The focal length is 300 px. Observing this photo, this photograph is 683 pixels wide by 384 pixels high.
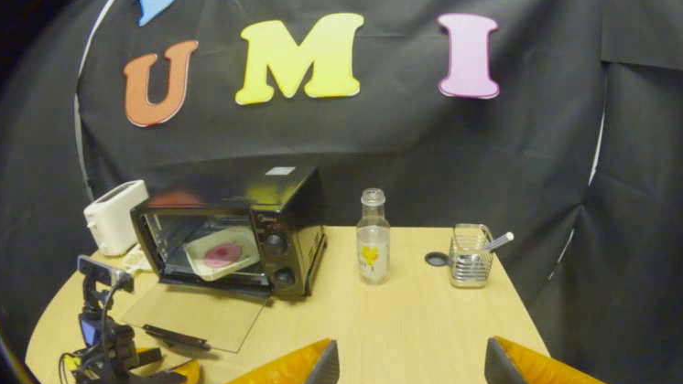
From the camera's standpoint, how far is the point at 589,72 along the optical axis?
1.929ft

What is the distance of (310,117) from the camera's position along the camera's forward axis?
788 millimetres

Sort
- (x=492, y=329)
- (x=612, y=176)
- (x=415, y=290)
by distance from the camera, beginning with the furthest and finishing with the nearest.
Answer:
(x=612, y=176) → (x=415, y=290) → (x=492, y=329)

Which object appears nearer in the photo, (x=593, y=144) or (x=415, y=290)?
(x=415, y=290)

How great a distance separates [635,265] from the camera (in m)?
0.455

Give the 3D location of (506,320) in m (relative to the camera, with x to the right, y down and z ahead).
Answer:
(0.261, 0.233, 0.373)

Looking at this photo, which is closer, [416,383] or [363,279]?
[416,383]

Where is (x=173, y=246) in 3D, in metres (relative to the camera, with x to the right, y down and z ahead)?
(-0.369, 0.113, 0.546)

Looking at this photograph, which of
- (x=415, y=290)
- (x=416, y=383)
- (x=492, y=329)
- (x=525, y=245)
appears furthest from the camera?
(x=525, y=245)

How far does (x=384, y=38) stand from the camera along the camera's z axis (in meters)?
0.694

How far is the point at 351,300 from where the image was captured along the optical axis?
0.474m

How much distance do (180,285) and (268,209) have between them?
327mm

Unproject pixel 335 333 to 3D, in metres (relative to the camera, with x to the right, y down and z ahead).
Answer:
(-0.018, 0.241, 0.398)

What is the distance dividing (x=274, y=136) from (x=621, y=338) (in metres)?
1.223

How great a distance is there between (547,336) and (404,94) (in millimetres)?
1110

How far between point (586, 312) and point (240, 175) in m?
1.108

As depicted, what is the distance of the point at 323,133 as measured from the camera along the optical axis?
2.614 feet

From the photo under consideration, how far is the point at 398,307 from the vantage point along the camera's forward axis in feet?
1.462

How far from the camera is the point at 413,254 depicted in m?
0.605

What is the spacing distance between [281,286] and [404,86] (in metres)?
0.618

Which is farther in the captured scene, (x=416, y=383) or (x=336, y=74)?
(x=336, y=74)

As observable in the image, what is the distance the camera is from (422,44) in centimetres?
67.9

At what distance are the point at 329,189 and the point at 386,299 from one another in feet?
1.461
